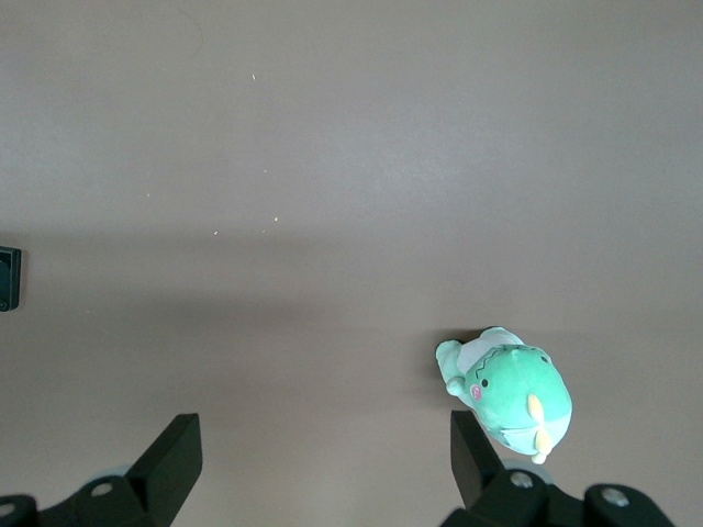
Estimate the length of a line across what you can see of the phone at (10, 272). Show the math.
Real size: about 8.3 cm
Edges: (10, 248), (10, 310)
Size in the image = 310 - 248 = 62 px
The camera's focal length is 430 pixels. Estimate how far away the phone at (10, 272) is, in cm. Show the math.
Distance from the camera = focal length * real size / size in the image = 430 * 8.3 / 62 = 57.6 cm
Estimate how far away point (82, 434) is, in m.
0.597
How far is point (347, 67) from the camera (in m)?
0.529
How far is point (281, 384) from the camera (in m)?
0.594
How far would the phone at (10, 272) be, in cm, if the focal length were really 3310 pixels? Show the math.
Distance from the camera = focal length * real size / size in the image = 3310 * 8.3 / 62 = 443.1 cm
